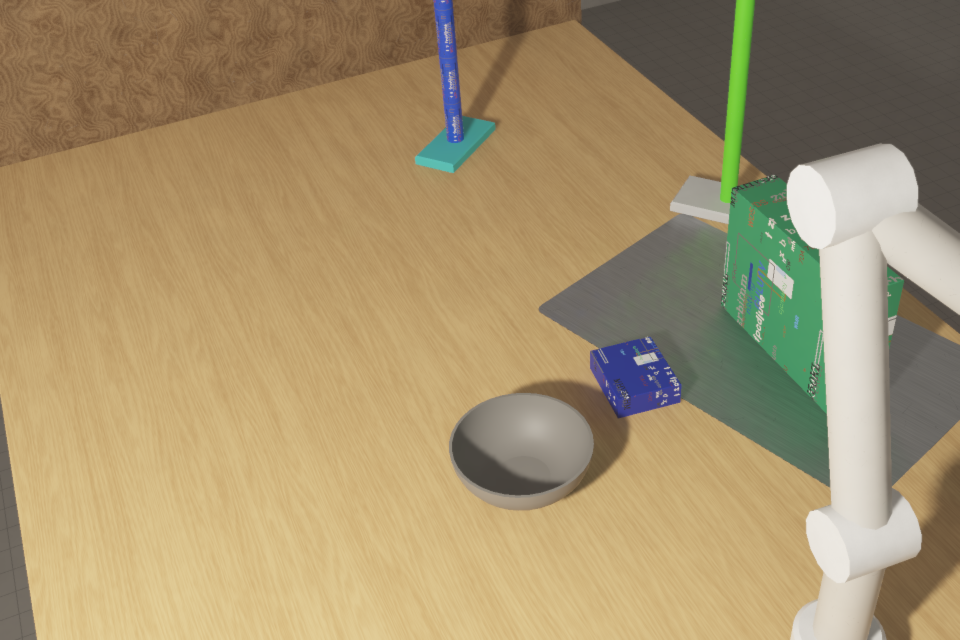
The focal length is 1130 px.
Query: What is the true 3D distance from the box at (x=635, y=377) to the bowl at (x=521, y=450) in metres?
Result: 0.145
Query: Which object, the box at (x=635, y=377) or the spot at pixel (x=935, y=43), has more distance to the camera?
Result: spot at pixel (x=935, y=43)
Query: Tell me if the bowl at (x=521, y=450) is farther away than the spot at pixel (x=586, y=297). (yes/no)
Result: no
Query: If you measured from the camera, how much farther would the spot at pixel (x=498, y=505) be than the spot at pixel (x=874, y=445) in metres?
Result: 0.263
